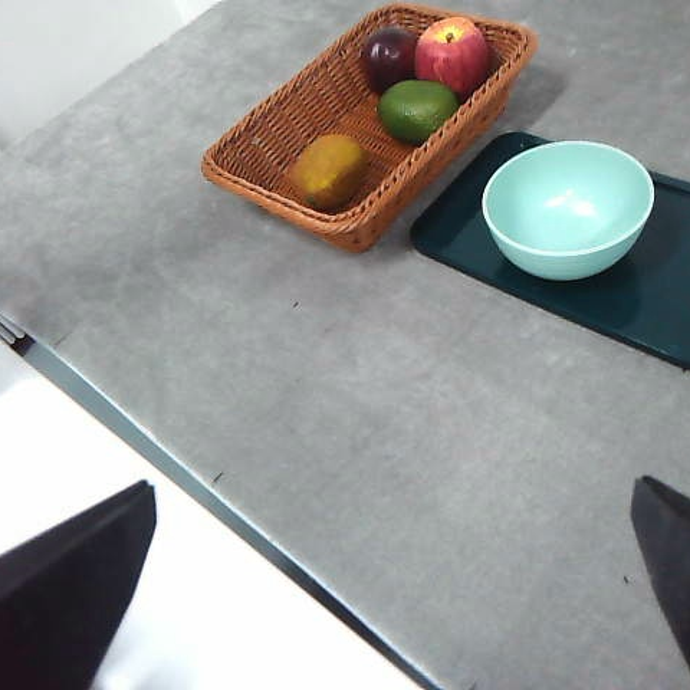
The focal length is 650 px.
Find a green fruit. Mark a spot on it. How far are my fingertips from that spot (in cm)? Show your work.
Where the fingertips would meet: pixel (399, 498), depth ≈ 12.3 cm
Green fruit: pixel (417, 107), depth ≈ 56.8 cm
Forward = object depth - fingertip depth = 56.8 - 12.3 = 44.5 cm
Right of the fingertips ≈ 2.0 cm
Down from the fingertips ≈ -23.6 cm
Total distance = √(forward² + right² + down²) = √(44.5² + 2.0² + (-23.6)²) = 50.4 cm
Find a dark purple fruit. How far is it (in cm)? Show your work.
Location: (390, 59)
Edges: (365, 59), (413, 59)
Size in pixels = 413 - 365 = 48 px
Real size ≈ 4.7 cm
Distance from the camera = focal length · real size / size in pixels = 650 · 4.7 / 48 = 63.6 cm
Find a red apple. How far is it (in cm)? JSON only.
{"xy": [453, 55], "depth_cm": 57.9}
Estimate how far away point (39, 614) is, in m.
0.089
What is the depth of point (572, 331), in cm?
47.1
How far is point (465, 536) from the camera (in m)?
0.398
